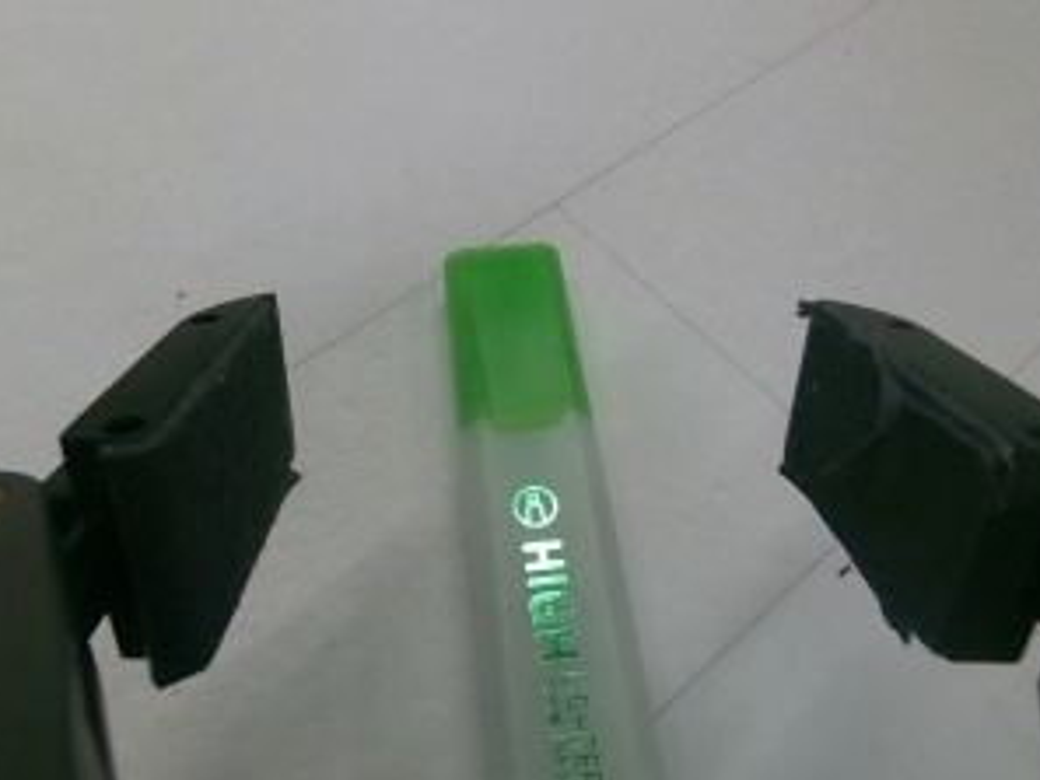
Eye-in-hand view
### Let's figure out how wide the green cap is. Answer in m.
0.023 m

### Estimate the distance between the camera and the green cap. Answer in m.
0.140 m

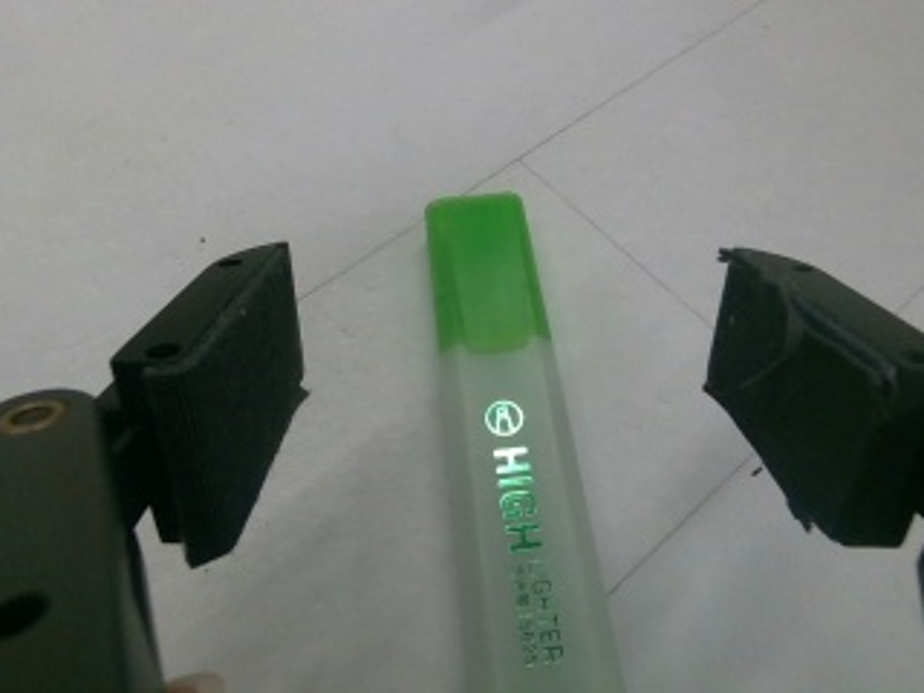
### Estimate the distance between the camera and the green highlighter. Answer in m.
0.105 m

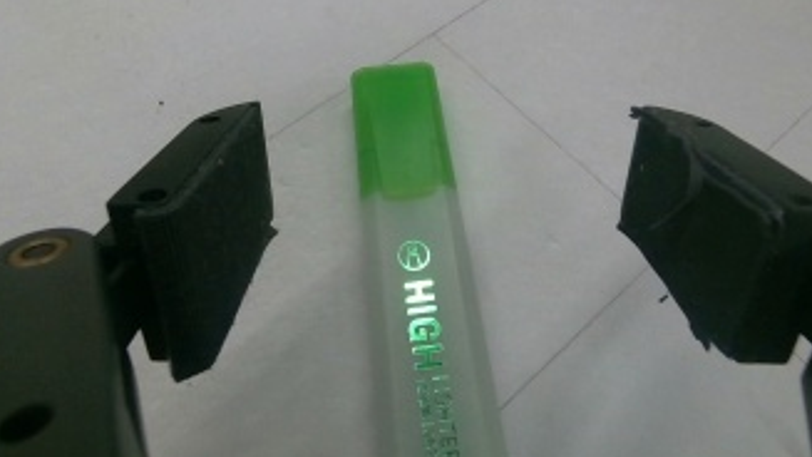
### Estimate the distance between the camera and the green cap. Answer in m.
0.142 m

